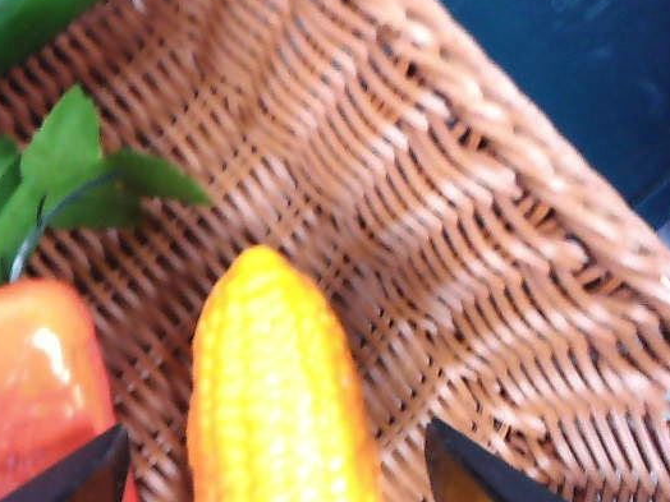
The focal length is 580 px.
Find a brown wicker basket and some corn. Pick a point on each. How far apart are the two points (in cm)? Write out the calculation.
Brown wicker basket: pixel (473, 247), depth: about 14.7 cm
Corn: pixel (288, 451), depth: about 12.7 cm
Difference across the image: about 6.6 cm
Depth difference = 14.7 - 12.7 = 2.0 cm
Straight-line distance = sqrt(difference across the image^2 + depth difference^2) = sqrt(6.6^2 + 2.0^2) = 6.9 cm
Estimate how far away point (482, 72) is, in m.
0.124
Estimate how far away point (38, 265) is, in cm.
16.5
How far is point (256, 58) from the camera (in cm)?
16.1
